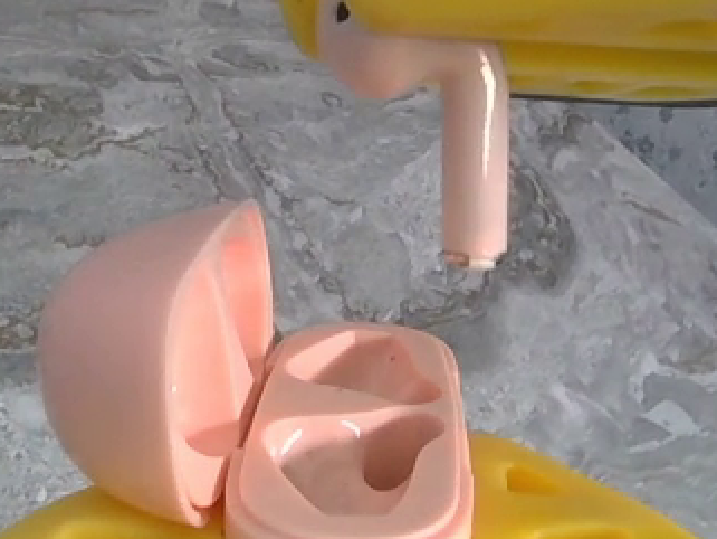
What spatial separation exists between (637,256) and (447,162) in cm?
47.6

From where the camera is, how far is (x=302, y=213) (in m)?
0.393

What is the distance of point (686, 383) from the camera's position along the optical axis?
0.466m

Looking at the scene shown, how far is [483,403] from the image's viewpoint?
37.5cm

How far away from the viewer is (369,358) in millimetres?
99

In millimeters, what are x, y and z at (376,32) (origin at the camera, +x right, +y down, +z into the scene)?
(2, -20, 74)

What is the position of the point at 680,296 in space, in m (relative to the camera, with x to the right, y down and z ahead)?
(0.189, 0.015, 0.526)

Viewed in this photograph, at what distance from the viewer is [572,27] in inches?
2.72

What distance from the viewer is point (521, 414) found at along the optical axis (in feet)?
1.259

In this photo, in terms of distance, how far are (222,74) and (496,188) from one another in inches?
14.56

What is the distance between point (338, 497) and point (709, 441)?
409 millimetres

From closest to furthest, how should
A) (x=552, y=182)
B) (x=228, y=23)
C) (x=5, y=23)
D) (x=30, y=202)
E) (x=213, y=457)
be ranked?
(x=213, y=457) < (x=30, y=202) < (x=5, y=23) < (x=228, y=23) < (x=552, y=182)

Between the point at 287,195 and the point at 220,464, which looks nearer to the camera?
the point at 220,464

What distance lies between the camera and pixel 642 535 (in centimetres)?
7.2

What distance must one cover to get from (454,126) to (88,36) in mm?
356

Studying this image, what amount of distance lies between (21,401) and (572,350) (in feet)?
0.867

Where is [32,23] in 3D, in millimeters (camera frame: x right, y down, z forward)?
(-147, -111, 381)

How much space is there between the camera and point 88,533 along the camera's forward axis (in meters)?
0.072

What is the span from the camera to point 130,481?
2.73 inches

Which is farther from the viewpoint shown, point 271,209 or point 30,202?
point 271,209

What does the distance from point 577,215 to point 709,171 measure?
0.217 m

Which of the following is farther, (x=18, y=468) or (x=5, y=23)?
(x=5, y=23)

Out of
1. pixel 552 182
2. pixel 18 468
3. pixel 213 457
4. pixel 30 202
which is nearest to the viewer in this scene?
pixel 213 457
